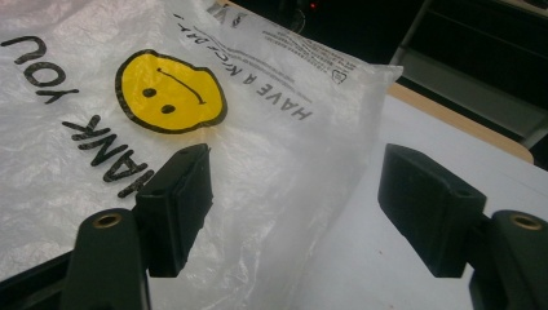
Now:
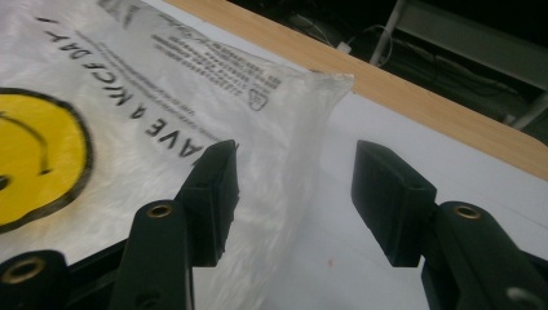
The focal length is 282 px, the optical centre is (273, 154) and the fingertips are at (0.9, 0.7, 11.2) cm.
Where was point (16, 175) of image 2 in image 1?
[176, 105]
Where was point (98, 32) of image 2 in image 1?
[209, 29]
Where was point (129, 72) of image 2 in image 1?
[241, 54]
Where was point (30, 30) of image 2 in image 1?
[171, 21]
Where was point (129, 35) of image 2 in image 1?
[239, 31]
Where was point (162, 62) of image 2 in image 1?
[270, 48]
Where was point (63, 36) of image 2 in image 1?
[187, 28]
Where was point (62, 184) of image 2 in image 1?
[211, 112]
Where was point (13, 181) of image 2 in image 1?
[176, 108]
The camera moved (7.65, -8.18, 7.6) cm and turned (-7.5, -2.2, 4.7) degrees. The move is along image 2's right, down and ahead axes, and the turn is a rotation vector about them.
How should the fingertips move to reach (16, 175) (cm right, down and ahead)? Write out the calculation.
Same point in image 1: (176, 105)
Lens distortion: small
With the camera's turn undone = (176, 105) rotated by (7.5, 2.2, -4.7) degrees = (180, 75)
Disparity in x = 180 - 16 = 164 px
Pixels from centre = 180 - 273 = -93 px
Depth = (focal length * move right - pixels from centre * move ahead) / disparity = (282 * 7.65 - (-93) * 7.6) / 164 = (2157.3 - (-706.8)) / 164 = 2864.1 / 164 = 17.5 cm
Right of the camera ≈ -16.1 cm
Down from the camera ≈ 1.3 cm
Offset = (right, down, depth) - fingertips = (-16.1, 1.3, 17.5) - (0.9, 0.7, 11.2) = (-17.0, 0.6, 6.3) cm
If I closed now, would that point be between the fingertips? no
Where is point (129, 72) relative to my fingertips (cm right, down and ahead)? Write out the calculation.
Same point in image 1: (241, 54)
Lens distortion: small
With the camera's turn undone = (241, 54) rotated by (7.5, 2.2, -4.7) degrees = (240, 13)
Disparity in x = 240 - 129 = 111 px
Pixels from centre = 240 - 273 = -33 px
Depth = (focal length * move right - pixels from centre * move ahead) / disparity = (282 * 7.65 - (-33) * 7.6) / 111 = (2157.3 - (-250.8)) / 111 = 2408.1 / 111 = 21.7 cm
Right of the camera = (x - centre x) * depth / focal length = (129 - 273) * 21.7 / 282 = -11.1 cm
Down from the camera = (y - centre y) * depth / focal length = (72 - 154) * 21.7 / 282 = -6.3 cm
Offset = (right, down, depth) - fingertips = (-11.1, -6.3, 21.7) - (0.9, 0.7, 11.2) = (-12.0, -7.0, 10.5) cm
If I closed now, would that point be between the fingertips? no
